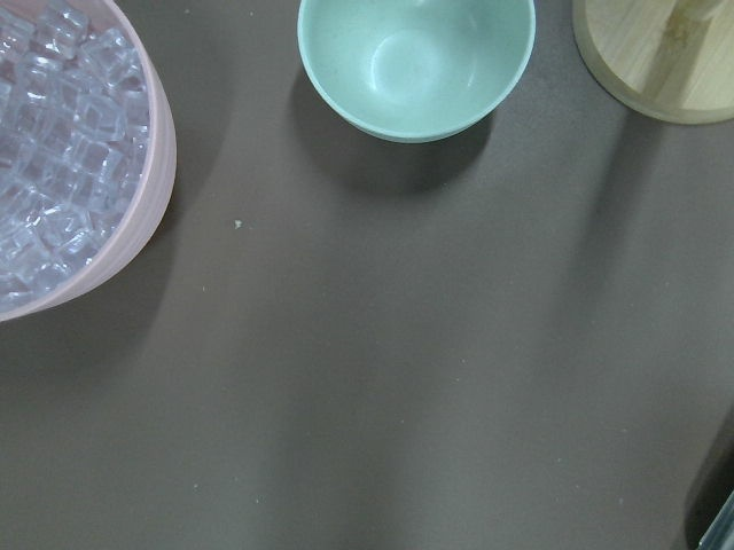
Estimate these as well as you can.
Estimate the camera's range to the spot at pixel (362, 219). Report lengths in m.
0.350 meters
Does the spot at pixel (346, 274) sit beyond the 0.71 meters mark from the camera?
No
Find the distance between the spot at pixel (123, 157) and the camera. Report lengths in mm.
315 millimeters
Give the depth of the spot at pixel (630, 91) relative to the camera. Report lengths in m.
0.338 meters
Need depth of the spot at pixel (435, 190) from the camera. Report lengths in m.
0.349 meters
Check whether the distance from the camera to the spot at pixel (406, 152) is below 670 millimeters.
Yes
